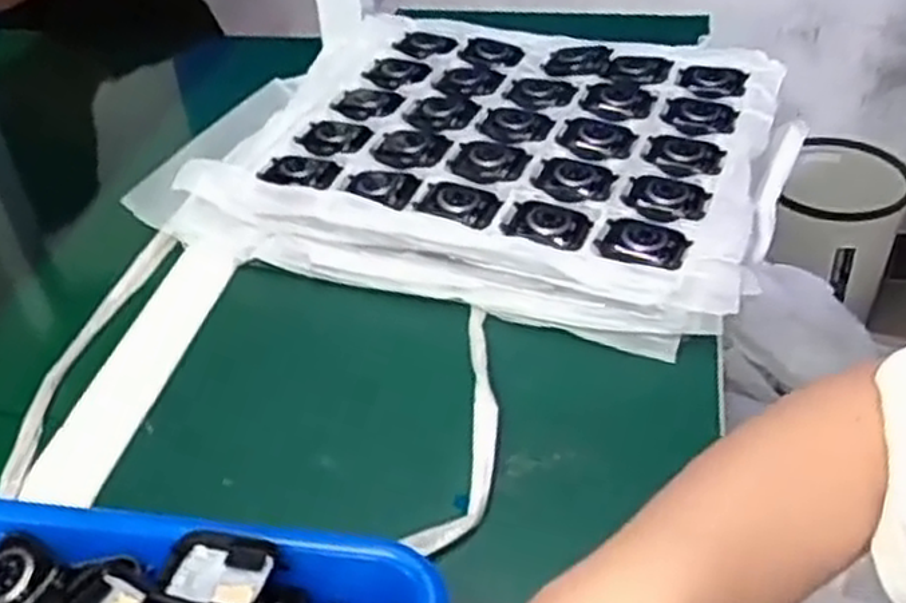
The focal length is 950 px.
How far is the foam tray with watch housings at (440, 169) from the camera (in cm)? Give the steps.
Edge pixels: (170, 160), (744, 269)
True span ≈ 37.5 cm
Span in the image = √((744 − 170)² + (269 − 160)²) = 584 px
Depth = focal length × true span / span in the image = 950 × 37.5 / 584 = 61.0 cm
